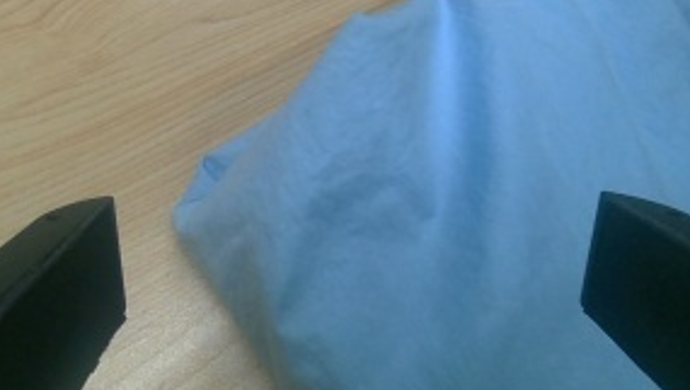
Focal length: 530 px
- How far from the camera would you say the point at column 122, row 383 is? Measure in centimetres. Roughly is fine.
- Roughly 15 centimetres from the viewpoint.
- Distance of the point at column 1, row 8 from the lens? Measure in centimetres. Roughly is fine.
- The depth is 19 centimetres.
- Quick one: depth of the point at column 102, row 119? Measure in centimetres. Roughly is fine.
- Roughly 18 centimetres.
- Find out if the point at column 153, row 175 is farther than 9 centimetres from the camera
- Yes.
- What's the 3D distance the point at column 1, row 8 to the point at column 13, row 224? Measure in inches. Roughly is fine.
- About 4 inches.
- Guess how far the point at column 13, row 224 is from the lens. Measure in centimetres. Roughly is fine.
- About 16 centimetres.
